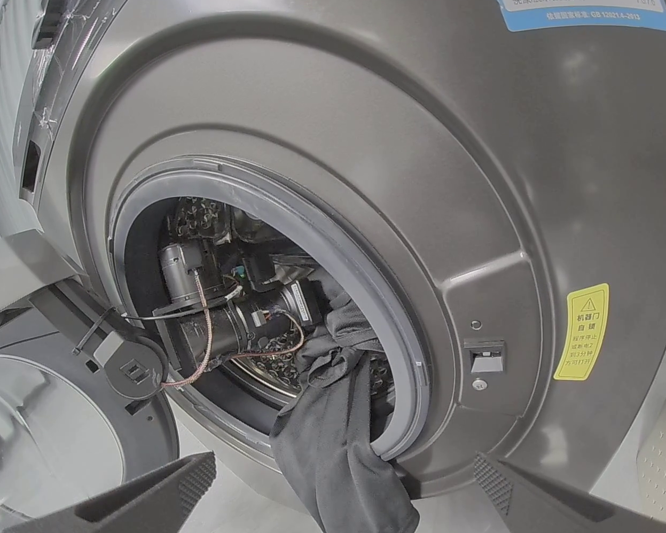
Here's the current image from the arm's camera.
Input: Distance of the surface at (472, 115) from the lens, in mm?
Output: 85
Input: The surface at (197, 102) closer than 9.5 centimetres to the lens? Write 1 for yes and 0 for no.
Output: 0
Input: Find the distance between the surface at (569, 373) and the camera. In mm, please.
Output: 104
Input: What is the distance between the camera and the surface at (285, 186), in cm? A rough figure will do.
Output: 13
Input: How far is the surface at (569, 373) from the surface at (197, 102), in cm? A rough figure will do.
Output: 23
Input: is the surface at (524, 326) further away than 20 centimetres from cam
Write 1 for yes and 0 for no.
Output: 0
